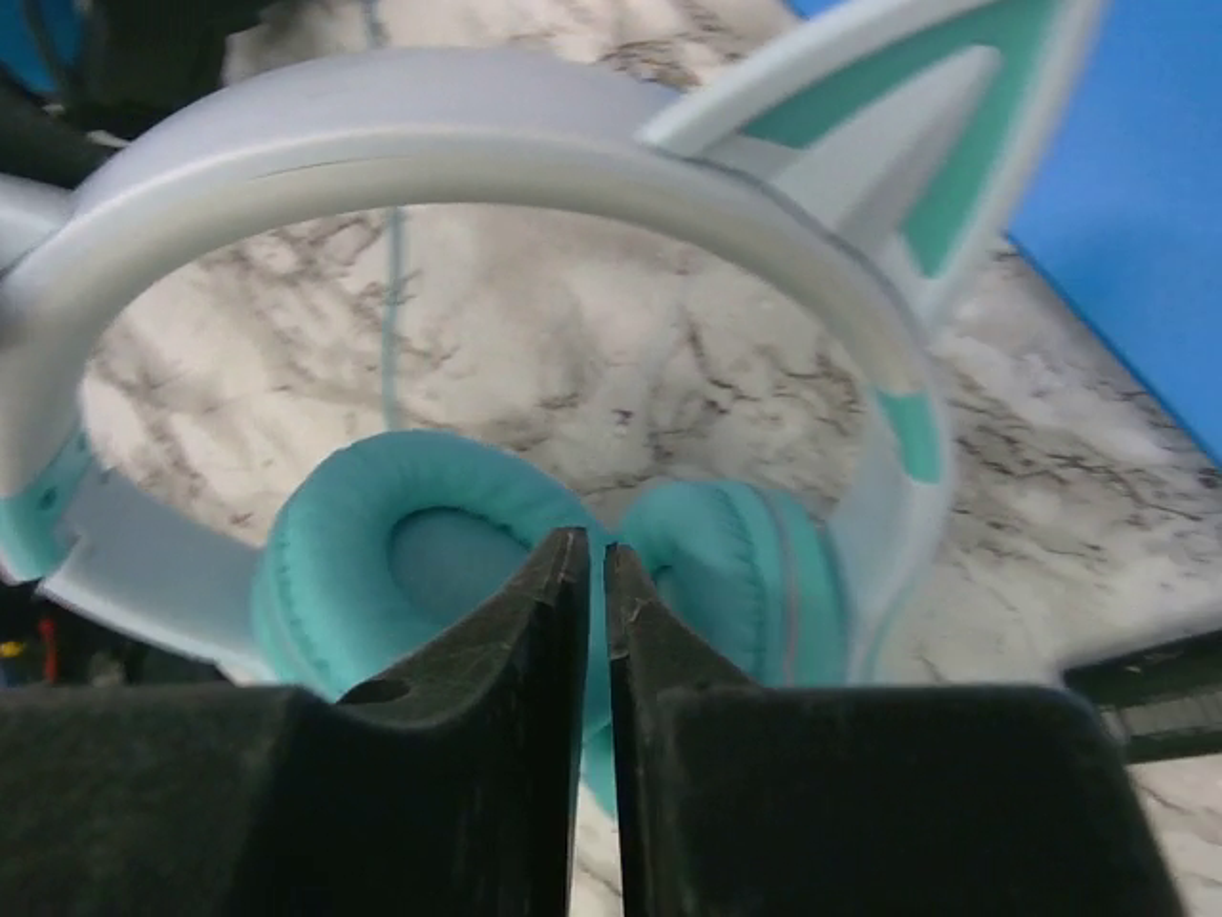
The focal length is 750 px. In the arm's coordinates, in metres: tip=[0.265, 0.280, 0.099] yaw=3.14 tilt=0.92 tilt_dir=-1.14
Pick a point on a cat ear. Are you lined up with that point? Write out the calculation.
Cat ear: pixel (898, 115)
Going straight down, the gripper lands at: (735, 511)
Error right in the image ≈ 0.063 m
Error up in the image ≈ 0.063 m
Image right, in the arm's axes = (cos(yaw), sin(yaw)) = (cos(3.14), sin(3.14)) = (-1.000, 0.002)
Image up, in the arm's axes = (-sin(yaw), cos(yaw)) = (-0.002, -1.000)
Move = error right * image right + error up * image up = 0.063 * (-1.000, 0.002) + 0.063 * (-0.002, -1.000) = (-0.063, -0.063) m
New position = tip + move = (0.265, 0.280) + (-0.063, -0.063) = (0.202, 0.217) m
Distance to move = sqrt((-0.063)^2 + (-0.063)^2) = 0.089 m
Lined up (within 0.02 m)? 0.089 >= 0.02, so no
